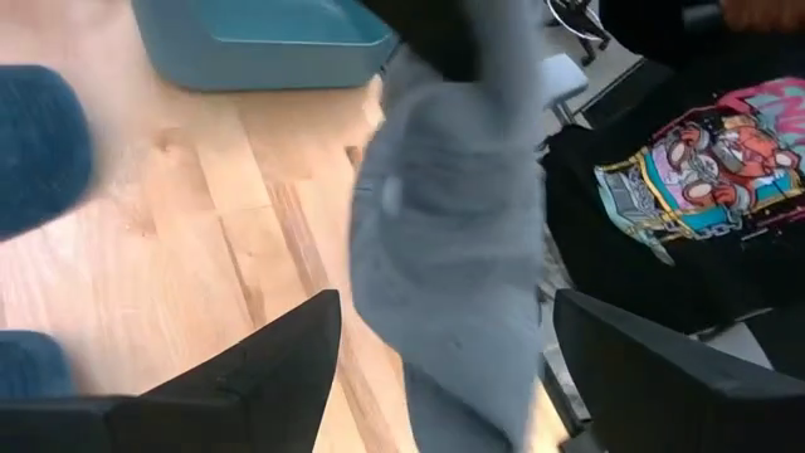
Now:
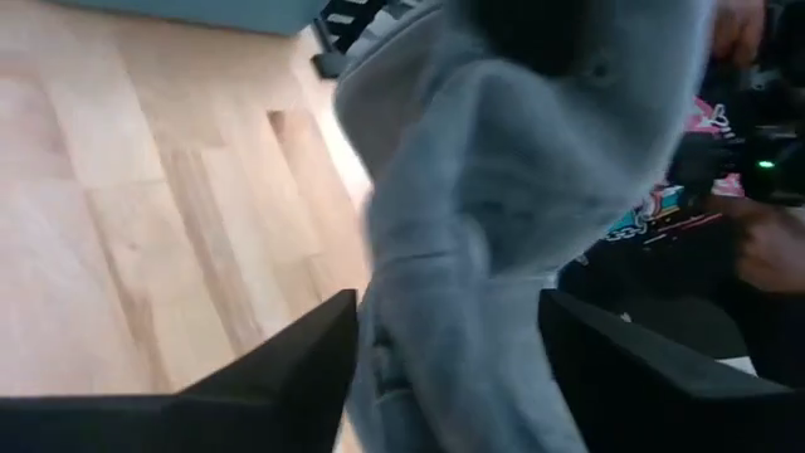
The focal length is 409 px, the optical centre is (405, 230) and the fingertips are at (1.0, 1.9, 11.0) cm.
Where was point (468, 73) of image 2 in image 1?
[410, 95]
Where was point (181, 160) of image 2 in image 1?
[281, 191]
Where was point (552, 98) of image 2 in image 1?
[461, 98]
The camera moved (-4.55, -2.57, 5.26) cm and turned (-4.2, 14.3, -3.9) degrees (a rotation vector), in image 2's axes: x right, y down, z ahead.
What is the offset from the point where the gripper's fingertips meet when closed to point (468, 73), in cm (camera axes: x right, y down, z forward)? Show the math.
In image 1: (410, 95)
Lens distortion: small
With the camera's turn undone = (410, 95) rotated by (4.2, -14.3, 3.9) degrees = (316, 54)
Parallax in x = 316 − 468 = -152 px
Pixels from centre = 316 − 405 = -89 px
Depth = (focal length × move right − pixels from centre × move ahead) / parallax = (409 × (-4.55) − (-89) × 5.26) / (-152) = (-1860.95 − (-468.14)) / (-152) = -1392.81 / (-152) = 9.2 cm
Right of the camera = (x − centre x) × depth / focal length = (468 − 405) × 9.2 / 409 = 1.4 cm
Down from the camera = (y − centre y) × depth / focal length = (73 − 230) × 9.2 / 409 = -3.5 cm
From the fingertips = (right, down, depth) − fingertips = (1.4, -3.5, 9.2) − (1.0, 1.9, 11.0) = (0.4, -5.4, -1.8) cm
Is that point where the fingertips would close? no
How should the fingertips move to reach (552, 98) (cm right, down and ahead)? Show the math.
In image 1: (461, 98)
Lens distortion: small
With the camera's turn undone = (461, 98) rotated by (4.2, -14.3, 3.9) degrees = (369, 66)
Parallax in x = 369 − 552 = -183 px
Pixels from centre = 369 − 405 = -36 px
Depth = (focal length × move right − pixels from centre × move ahead) / parallax = (409 × (-4.55) − (-36) × 5.26) / (-183) = (-1860.95 − (-189.36)) / (-183) = -1671.59 / (-183) = 9.1 cm
Right of the camera = (x − centre x) × depth / focal length = (552 − 405) × 9.1 / 409 = 3.3 cm
Down from the camera = (y − centre y) × depth / focal length = (98 − 230) × 9.1 / 409 = -2.9 cm
From the fingertips = (right, down, depth) − fingertips = (3.3, -2.9, 9.1) − (1.0, 1.9, 11.0) = (2.3, -4.8, -1.9) cm
Is that point where the fingertips would close? no
